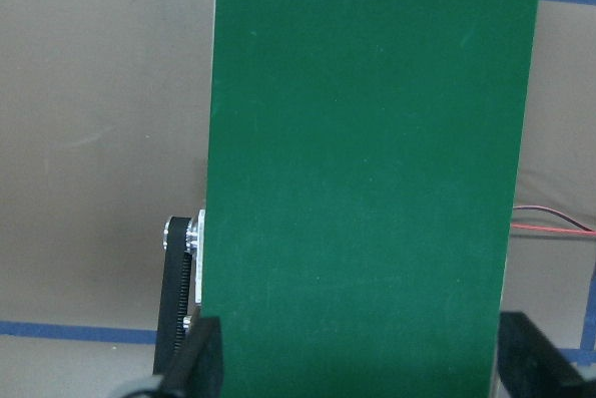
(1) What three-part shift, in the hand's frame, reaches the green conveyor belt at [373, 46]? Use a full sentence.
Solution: Seen from the gripper's frame, the fingertips reach the green conveyor belt by moving 0.011 metres right, 0.102 metres up and 0.067 metres forward.
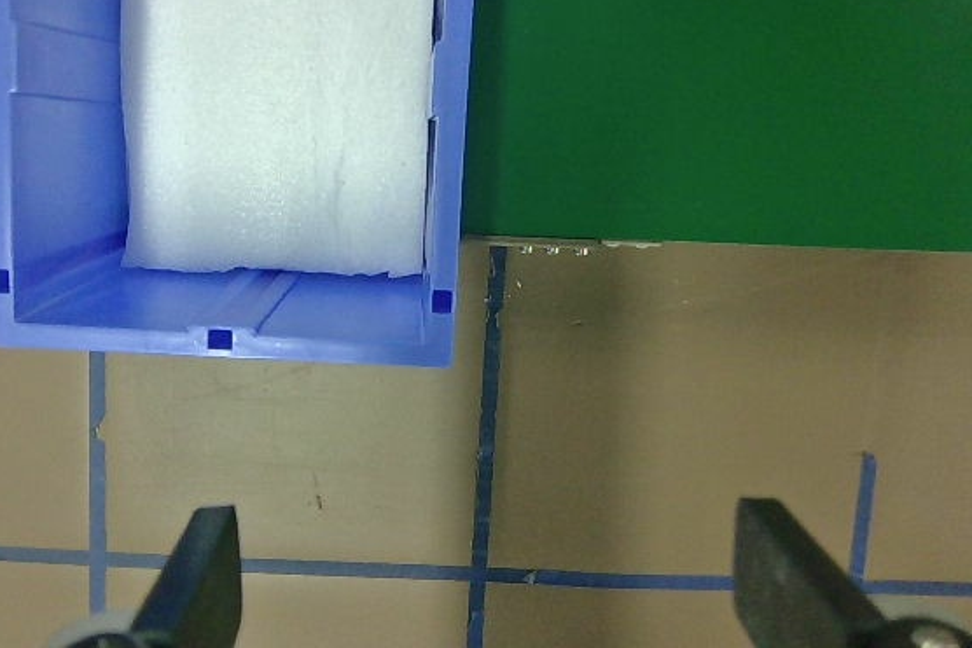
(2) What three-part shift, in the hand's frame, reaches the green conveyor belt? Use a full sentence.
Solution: Seen from the gripper's frame, the fingertips reach the green conveyor belt by moving 0.114 metres right, 0.100 metres up and 0.257 metres forward.
